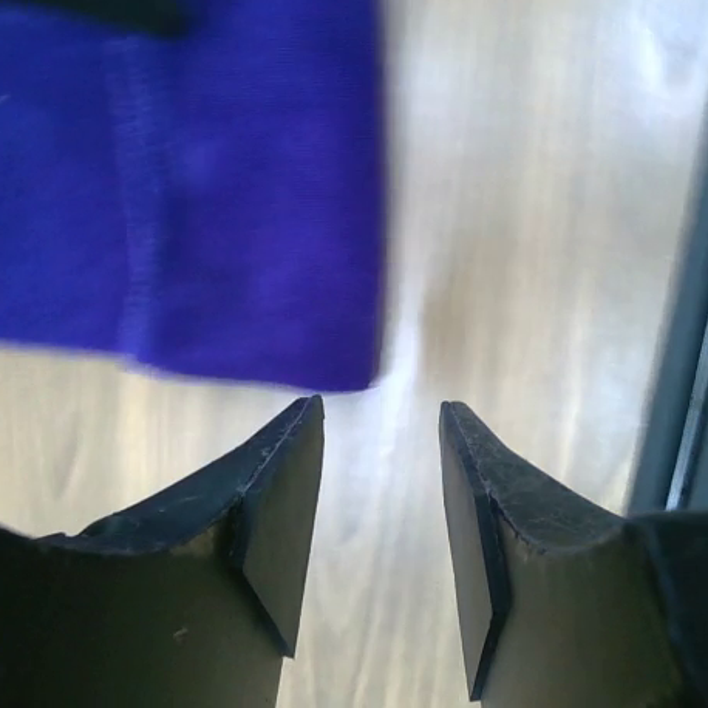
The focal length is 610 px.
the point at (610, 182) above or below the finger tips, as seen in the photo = above
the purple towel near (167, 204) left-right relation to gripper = left
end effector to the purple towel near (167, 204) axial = 0.103 m
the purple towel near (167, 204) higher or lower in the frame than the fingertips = higher
